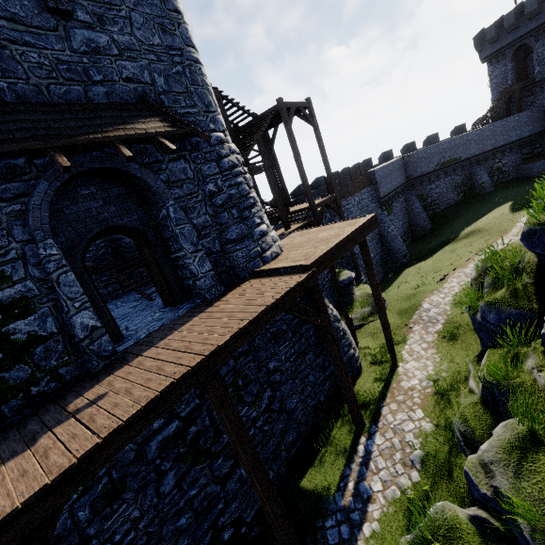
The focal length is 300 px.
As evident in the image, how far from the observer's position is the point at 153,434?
23.3 ft

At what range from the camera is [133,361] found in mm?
6560

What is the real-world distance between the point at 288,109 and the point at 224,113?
382 cm

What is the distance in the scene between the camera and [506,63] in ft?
112

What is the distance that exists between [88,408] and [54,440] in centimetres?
63

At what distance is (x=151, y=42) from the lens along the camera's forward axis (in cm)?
856

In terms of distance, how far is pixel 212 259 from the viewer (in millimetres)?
9424

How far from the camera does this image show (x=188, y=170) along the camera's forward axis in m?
9.08

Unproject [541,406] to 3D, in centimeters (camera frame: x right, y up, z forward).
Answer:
(496, -246, 535)

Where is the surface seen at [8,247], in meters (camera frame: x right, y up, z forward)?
(-5.10, 0.49, 6.03)

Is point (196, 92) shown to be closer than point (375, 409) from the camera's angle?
Yes

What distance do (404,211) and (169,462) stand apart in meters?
32.3

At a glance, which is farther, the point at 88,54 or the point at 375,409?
the point at 375,409

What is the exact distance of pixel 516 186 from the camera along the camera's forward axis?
30739 mm

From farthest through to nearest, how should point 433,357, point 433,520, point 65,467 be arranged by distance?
1. point 433,357
2. point 433,520
3. point 65,467

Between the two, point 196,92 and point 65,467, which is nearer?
point 65,467

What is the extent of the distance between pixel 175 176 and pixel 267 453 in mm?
8611

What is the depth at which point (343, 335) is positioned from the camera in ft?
39.1

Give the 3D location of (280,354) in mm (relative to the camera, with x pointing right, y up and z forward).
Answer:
(313, -2794, 10256)

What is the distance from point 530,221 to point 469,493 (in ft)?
22.2

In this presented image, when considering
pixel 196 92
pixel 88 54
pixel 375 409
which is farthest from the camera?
pixel 375 409

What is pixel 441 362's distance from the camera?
11079 millimetres

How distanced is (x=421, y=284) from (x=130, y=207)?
57.5ft
